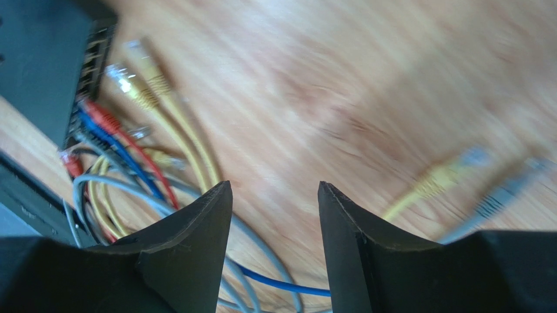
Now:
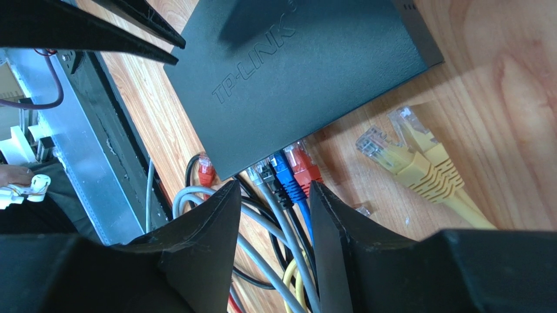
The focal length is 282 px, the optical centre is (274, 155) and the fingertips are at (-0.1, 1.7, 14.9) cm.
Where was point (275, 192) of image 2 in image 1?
[94, 139]
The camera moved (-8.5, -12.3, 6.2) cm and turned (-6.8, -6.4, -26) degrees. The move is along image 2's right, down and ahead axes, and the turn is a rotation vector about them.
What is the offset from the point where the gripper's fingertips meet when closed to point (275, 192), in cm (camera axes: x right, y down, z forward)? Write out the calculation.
Same point in image 1: (94, 139)
Lens distortion: small
Corrected for the turn = (94, 139) rotated by (6.8, 6.4, 26) degrees = (161, 39)
Shift in y = 39 - 192 = -153 px
Pixels from centre = 39 - 155 = -116 px
Depth = (focal length · move down - pixels from centre · move ahead) / shift = (282 · (-12.3) - (-116) · 6.2) / (-153) = (-3468.6 - (-719.2)) / (-153) = -2749.4 / (-153) = 18.0 cm
Right of the camera = (x - centre x) · depth / focal length = (275 - 274) · 18.0 / 282 = 0.1 cm
Down from the camera = (y - centre y) · depth / focal length = (192 - 155) · 18.0 / 282 = 2.4 cm
From the fingertips = (right, down, depth) - fingertips = (0.1, 2.4, 18.0) - (-0.1, 1.7, 14.9) = (0.2, 0.7, 3.1) cm
Between the fingers? no
